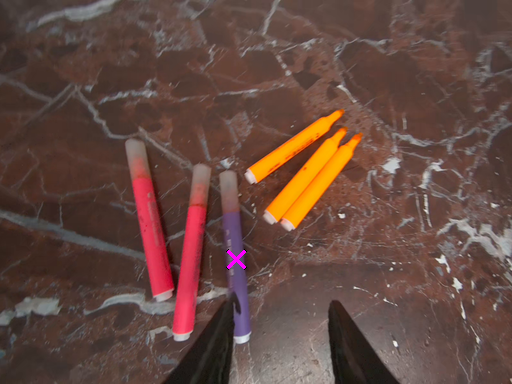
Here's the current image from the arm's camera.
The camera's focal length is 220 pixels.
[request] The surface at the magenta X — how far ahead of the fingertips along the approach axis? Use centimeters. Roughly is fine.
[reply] 8
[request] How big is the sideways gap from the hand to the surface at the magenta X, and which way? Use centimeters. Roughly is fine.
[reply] left by 4
